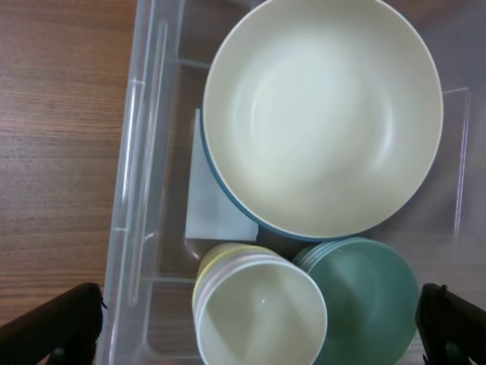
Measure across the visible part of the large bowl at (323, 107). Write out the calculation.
Physical size ≈ 20.2 cm
Edges: (203, 120), (441, 120)
Size in pixels = 441 − 203 = 238 px
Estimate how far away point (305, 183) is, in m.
0.314
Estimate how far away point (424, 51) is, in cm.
27.2
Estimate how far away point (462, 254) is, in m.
0.393
